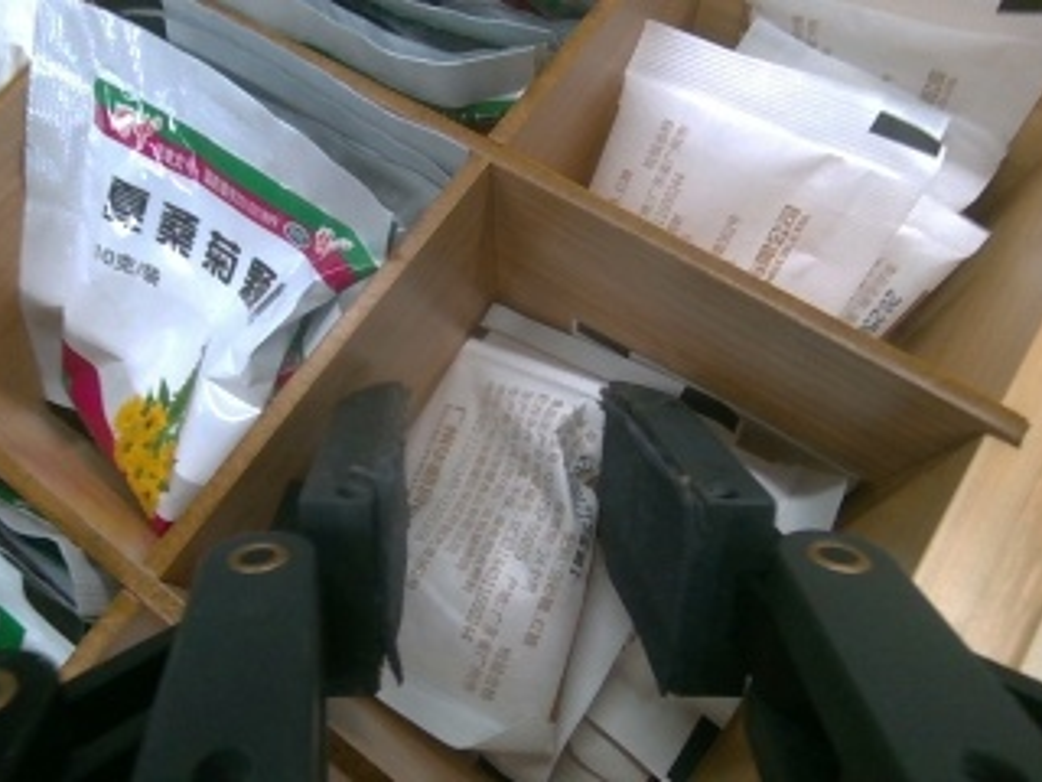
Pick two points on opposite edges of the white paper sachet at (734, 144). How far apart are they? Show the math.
Real size ~ 4.8 cm
Edge pixels: (623, 87), (895, 227)
Apparent size = sqrt((895 - 623)**2 + (227 - 87)**2) = 306 px
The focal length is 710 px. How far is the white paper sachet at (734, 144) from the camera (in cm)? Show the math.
Distance = focal length * real size / apparent size = 710 * 4.8 / 306 = 11.1 cm
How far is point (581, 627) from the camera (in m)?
0.101
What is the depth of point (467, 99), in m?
0.099
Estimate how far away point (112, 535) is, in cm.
8.6
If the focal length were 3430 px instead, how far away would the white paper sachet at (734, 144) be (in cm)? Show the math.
Distance = focal length * real size / apparent size = 3430 * 4.8 / 306 = 53.8 cm
